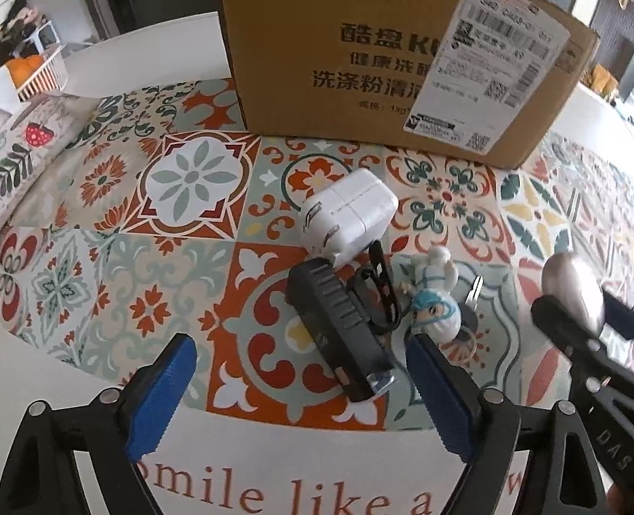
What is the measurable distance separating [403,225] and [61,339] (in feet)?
0.812

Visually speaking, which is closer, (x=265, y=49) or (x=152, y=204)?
(x=265, y=49)

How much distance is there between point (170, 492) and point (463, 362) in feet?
0.600

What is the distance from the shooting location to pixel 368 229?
0.435 feet

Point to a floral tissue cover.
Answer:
(15, 158)

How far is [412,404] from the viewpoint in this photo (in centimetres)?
13.5

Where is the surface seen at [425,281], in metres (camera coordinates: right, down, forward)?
(0.057, 0.013, 0.145)

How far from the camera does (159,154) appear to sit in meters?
0.203

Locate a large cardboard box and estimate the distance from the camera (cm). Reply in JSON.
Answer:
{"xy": [351, 54], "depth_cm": 13.8}

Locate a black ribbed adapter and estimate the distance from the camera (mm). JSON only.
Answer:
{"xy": [337, 329], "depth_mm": 124}

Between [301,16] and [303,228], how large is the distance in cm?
11.7

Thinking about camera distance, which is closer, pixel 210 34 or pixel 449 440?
pixel 449 440

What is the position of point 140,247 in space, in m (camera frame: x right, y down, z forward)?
(-0.118, -0.007, 0.169)

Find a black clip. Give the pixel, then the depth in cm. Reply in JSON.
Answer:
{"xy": [377, 292], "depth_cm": 16.0}

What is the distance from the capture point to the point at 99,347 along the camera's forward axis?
139 millimetres

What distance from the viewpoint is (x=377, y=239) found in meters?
0.158

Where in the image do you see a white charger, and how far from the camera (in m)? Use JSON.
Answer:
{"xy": [346, 216], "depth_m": 0.129}

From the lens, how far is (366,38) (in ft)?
0.412

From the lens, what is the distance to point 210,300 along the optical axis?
15.6 cm

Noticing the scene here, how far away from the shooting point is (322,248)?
135 mm

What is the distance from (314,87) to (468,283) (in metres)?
0.156

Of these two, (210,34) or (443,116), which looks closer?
(443,116)

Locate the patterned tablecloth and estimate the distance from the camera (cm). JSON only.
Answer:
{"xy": [191, 201], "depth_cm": 18.4}
